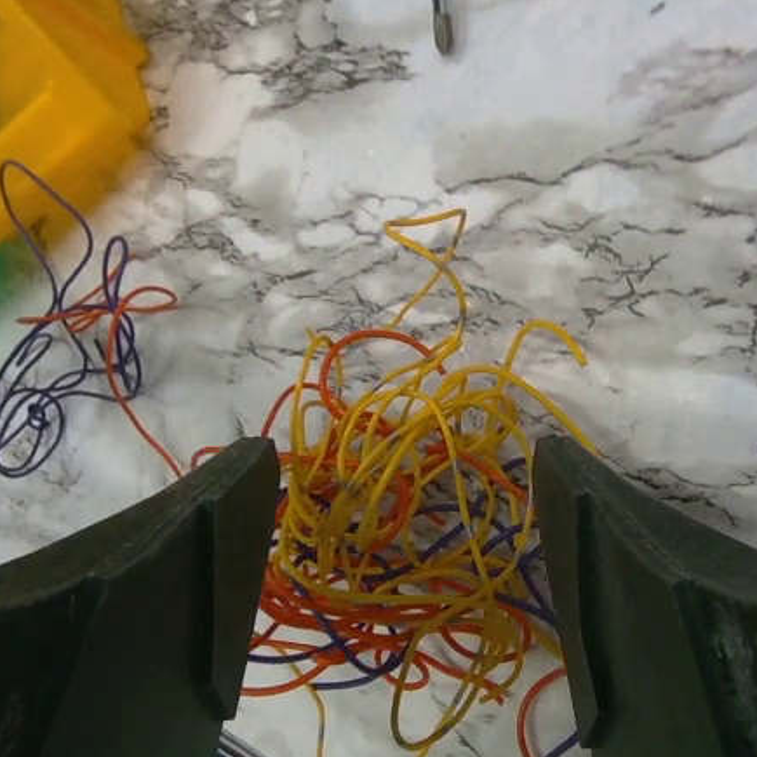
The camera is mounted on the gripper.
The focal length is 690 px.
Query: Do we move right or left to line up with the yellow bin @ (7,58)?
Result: Left.
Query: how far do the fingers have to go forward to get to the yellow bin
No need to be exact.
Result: About 28 cm.
